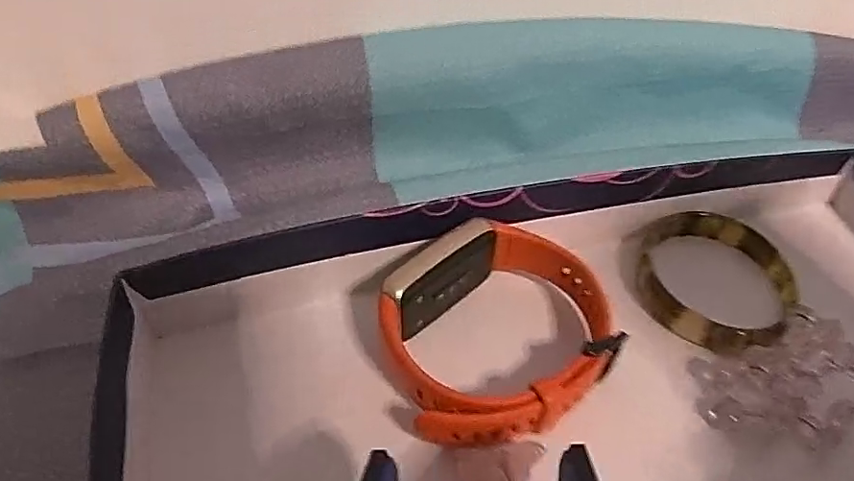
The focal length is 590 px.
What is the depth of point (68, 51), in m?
0.180
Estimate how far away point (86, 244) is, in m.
0.219
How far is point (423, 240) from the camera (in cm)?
18.1
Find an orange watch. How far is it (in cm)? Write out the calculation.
Location: (452, 264)
Endpoints: (443, 236), (545, 430)
Apparent size = sqrt((545 - 443)^2 + (430 - 236)^2) = 219 px
True size: about 6.2 cm
Depth = focal length * true size / apparent size = 590 * 6.2 / 219 = 16.7 cm
